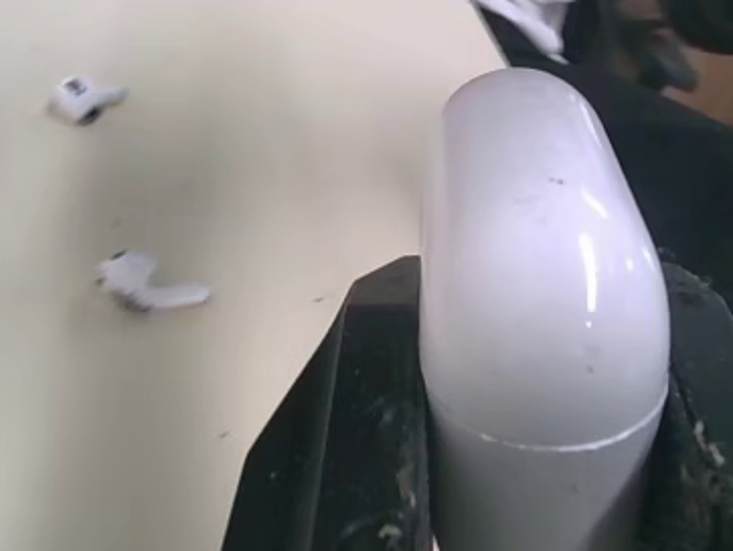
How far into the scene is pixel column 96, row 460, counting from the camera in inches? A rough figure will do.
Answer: Around 8 in
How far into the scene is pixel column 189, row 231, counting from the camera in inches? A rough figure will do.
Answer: Around 11 in
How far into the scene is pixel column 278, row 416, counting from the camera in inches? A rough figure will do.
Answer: Around 3 in
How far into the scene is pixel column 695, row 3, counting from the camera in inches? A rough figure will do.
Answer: Around 11 in
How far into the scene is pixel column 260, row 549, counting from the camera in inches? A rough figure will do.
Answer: Around 2 in
